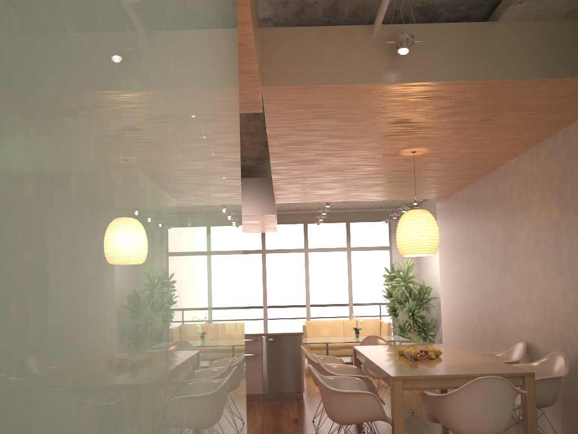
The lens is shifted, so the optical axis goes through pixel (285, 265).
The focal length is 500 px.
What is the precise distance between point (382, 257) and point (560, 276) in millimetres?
7458

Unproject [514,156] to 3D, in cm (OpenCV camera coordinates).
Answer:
(241, -114, 524)

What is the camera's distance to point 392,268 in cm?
1136

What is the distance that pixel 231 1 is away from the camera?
49.6 inches

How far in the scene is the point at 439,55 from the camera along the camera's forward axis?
3.30 m

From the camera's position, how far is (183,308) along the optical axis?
0.55 meters

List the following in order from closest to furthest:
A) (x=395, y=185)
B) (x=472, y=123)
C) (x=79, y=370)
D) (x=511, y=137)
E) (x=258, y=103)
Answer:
1. (x=79, y=370)
2. (x=258, y=103)
3. (x=472, y=123)
4. (x=511, y=137)
5. (x=395, y=185)

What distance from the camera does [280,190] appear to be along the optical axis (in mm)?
6629

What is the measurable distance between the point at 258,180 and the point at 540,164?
4.01 m

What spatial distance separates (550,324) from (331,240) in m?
7.50

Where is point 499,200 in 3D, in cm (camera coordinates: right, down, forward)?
(244, -74, 567)

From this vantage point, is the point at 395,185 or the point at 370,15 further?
the point at 395,185

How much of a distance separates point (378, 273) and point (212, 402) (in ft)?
37.4

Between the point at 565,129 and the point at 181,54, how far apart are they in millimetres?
4614

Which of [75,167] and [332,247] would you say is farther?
[332,247]

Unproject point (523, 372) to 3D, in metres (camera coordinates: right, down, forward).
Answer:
(1.72, 0.77, 3.60)

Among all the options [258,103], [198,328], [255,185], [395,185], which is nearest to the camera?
[198,328]

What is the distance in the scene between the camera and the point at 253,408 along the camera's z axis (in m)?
6.26

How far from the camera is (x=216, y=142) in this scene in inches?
34.7

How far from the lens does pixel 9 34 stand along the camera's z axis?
0.21 m

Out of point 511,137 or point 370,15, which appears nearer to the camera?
point 370,15

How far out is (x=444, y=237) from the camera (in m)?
7.65

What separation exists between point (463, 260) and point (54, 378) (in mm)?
7098
